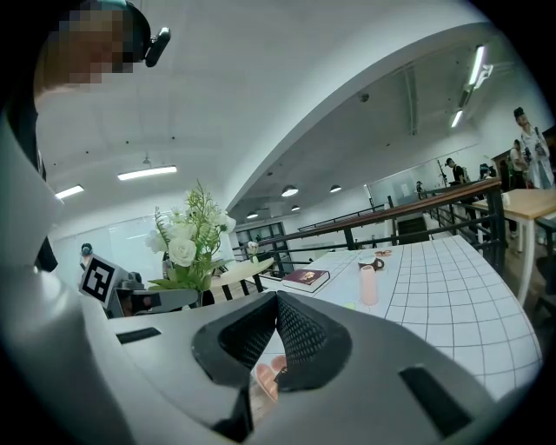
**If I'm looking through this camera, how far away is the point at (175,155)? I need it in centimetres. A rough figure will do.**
256 cm.

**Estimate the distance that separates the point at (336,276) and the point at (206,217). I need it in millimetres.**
670 mm.

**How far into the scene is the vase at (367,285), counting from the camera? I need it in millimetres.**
340 mm.

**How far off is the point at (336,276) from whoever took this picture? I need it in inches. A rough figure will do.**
25 in.

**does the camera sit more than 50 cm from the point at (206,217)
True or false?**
False.

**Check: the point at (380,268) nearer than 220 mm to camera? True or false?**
False.

